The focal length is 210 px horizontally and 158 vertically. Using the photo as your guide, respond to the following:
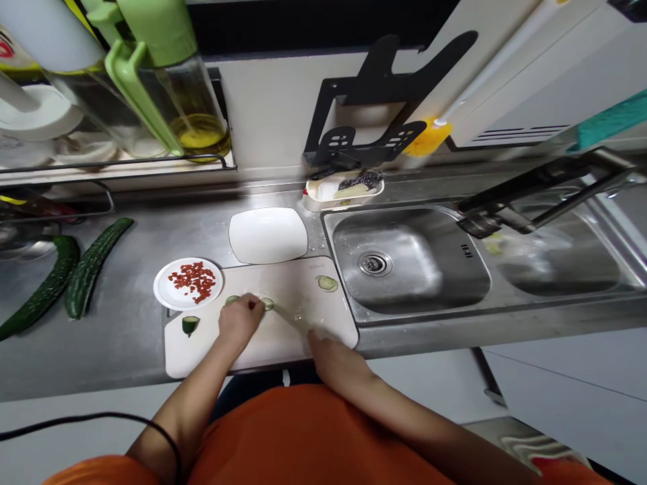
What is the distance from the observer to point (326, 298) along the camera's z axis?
487 millimetres

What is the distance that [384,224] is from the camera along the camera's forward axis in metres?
0.76

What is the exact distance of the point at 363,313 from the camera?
532 millimetres

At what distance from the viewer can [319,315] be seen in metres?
0.48

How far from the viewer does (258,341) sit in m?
0.43

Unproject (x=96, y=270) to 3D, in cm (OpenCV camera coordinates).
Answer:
(-51.1, 8.6, 38.1)

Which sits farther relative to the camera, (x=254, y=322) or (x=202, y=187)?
(x=202, y=187)

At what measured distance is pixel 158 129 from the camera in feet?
0.52

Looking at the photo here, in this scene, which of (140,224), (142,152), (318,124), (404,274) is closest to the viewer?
(142,152)

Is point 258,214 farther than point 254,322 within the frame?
Yes

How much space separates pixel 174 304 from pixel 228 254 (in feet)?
0.58

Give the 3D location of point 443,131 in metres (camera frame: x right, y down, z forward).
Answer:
(0.194, -0.250, 0.417)

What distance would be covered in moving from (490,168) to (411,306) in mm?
560

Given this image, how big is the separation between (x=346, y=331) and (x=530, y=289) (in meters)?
0.64

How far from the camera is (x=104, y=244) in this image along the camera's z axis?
1.282 feet

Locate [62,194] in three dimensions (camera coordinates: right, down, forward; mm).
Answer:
(-604, -150, 366)

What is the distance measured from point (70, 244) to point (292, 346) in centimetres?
58.9

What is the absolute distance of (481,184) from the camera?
2.363 feet

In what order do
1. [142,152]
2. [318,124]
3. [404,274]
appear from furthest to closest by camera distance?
[404,274] > [318,124] > [142,152]

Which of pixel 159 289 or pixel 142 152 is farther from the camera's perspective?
pixel 159 289

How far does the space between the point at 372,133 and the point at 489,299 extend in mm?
572

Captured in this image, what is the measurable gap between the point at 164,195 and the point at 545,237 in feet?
3.72

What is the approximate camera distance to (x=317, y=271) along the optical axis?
19.77 inches
